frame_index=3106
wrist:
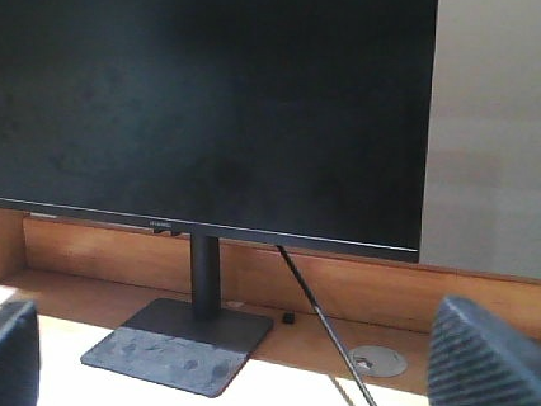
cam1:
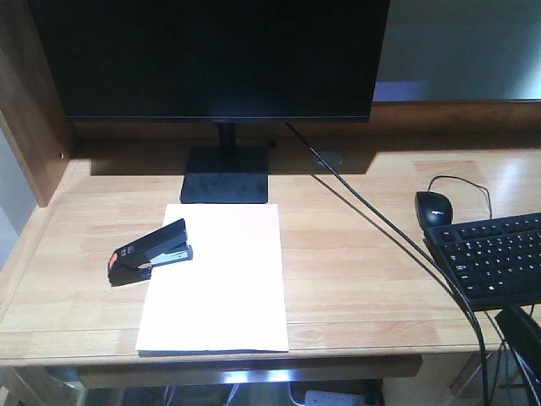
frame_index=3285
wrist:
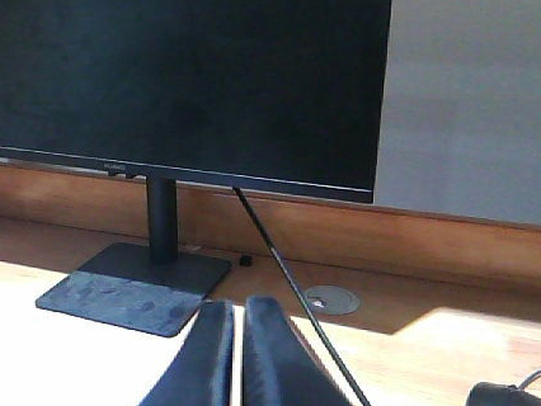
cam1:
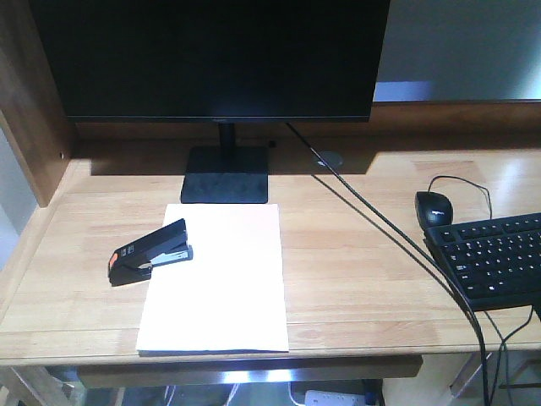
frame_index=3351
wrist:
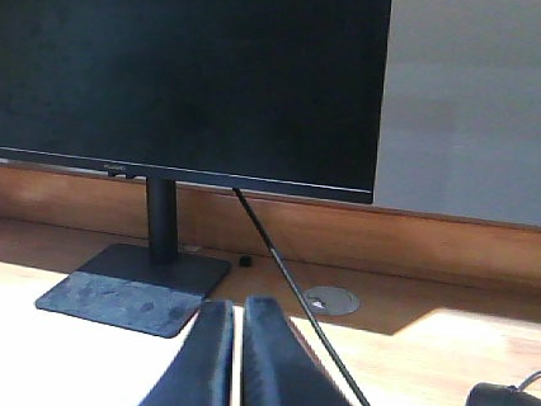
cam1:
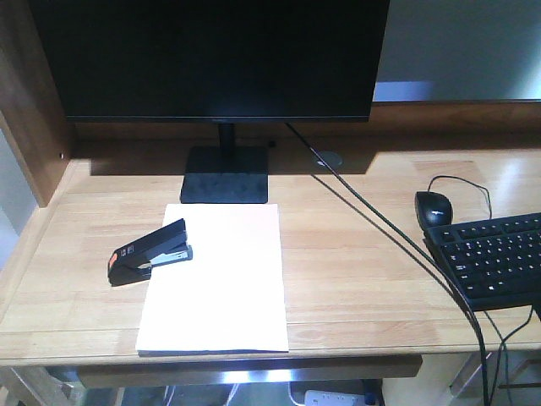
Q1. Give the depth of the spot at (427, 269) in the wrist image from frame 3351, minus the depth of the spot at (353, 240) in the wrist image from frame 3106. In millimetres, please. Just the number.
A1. 176

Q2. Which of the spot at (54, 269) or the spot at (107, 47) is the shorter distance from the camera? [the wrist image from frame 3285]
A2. spot at (107, 47)

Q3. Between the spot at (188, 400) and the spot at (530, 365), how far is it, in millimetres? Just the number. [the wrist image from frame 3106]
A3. 580

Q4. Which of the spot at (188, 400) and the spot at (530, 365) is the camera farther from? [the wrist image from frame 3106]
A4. spot at (188, 400)

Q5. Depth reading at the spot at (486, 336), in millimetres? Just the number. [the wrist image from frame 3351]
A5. 665

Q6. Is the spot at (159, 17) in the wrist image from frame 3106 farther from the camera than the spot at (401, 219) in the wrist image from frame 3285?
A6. nope

